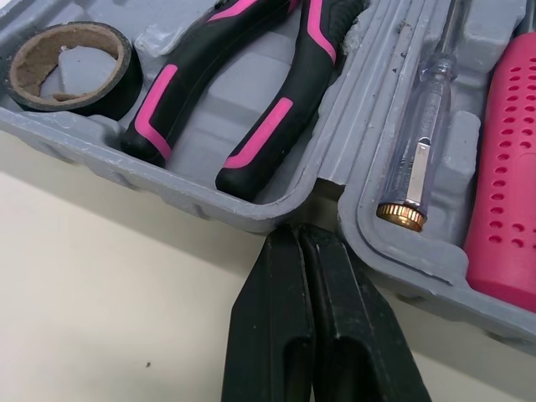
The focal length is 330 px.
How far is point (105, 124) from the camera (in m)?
0.098
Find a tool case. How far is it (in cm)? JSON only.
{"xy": [345, 150], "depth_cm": 9.0}
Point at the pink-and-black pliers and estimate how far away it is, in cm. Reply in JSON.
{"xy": [235, 21], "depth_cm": 11.4}
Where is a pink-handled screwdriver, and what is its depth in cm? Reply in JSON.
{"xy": [501, 238], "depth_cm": 8.4}
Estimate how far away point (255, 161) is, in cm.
8.7
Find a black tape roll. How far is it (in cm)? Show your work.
Position in the image: (34, 60)
Edges: (11, 61), (142, 74)
Size in the image = sqrt((142 - 11)^2 + (74 - 61)^2) = 132 px
Actual size ≈ 4.1 cm
Distance from the camera = focal length * actual size / size in the image = 330 * 4.1 / 132 = 10.2 cm
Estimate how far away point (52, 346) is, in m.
0.089
